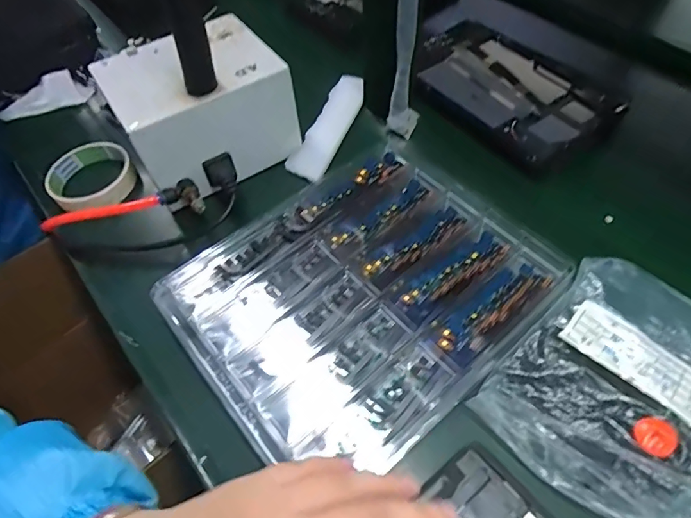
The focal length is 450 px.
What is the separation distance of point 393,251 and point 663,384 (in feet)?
0.70

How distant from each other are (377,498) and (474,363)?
0.16 meters

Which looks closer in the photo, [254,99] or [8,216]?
[254,99]

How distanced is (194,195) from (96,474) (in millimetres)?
270

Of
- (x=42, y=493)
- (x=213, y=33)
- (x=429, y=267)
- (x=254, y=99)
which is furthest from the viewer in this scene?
(x=213, y=33)

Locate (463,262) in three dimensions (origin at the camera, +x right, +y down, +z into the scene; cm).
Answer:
(9.9, 0.3, 37.9)

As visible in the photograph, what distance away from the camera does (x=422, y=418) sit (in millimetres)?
315

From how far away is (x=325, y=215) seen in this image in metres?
0.41

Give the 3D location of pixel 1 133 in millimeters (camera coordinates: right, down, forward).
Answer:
(-436, -159, 568)

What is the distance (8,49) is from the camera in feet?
1.66

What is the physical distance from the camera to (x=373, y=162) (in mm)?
436

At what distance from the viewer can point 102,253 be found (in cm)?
43.4

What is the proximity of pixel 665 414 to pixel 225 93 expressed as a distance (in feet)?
1.38

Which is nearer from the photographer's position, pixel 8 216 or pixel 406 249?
pixel 406 249

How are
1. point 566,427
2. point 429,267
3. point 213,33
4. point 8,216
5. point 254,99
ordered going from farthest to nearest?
1. point 8,216
2. point 213,33
3. point 254,99
4. point 429,267
5. point 566,427

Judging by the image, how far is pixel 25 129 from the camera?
22.85 inches

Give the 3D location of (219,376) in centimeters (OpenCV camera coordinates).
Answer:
(-9.0, 8.4, 32.1)

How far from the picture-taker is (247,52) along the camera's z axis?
1.417ft

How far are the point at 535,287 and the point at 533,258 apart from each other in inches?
1.06

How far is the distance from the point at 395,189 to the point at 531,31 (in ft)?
1.83

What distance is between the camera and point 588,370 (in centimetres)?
32.7

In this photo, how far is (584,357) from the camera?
32.9 cm

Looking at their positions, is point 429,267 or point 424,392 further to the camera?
point 429,267
